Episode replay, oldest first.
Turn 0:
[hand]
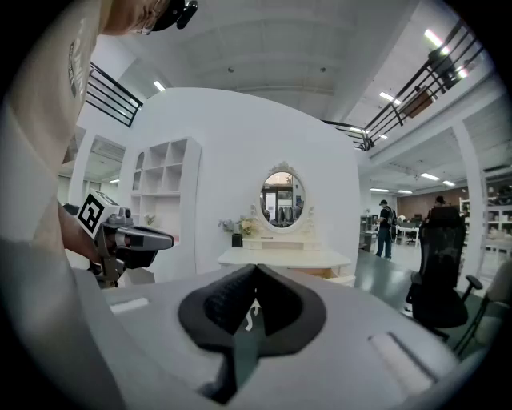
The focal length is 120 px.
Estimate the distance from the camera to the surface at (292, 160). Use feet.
4.1
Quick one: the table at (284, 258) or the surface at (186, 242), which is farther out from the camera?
surface at (186, 242)
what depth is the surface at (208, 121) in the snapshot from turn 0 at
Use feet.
4.6
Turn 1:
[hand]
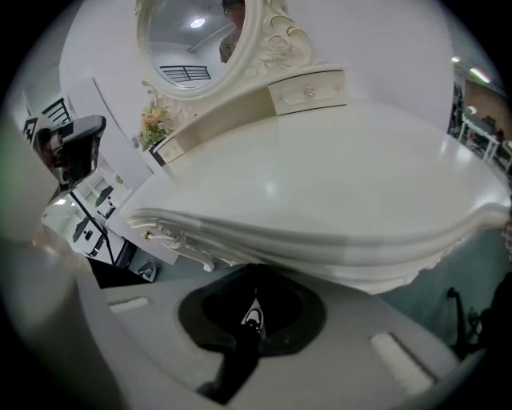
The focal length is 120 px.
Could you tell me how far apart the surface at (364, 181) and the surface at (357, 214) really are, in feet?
0.1
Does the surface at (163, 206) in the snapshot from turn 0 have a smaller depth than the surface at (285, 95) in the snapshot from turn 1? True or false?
false
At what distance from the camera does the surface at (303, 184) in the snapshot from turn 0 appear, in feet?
4.0
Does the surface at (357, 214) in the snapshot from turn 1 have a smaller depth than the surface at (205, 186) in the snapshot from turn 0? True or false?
true
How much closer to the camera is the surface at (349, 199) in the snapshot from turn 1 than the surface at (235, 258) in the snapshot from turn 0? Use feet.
2.6
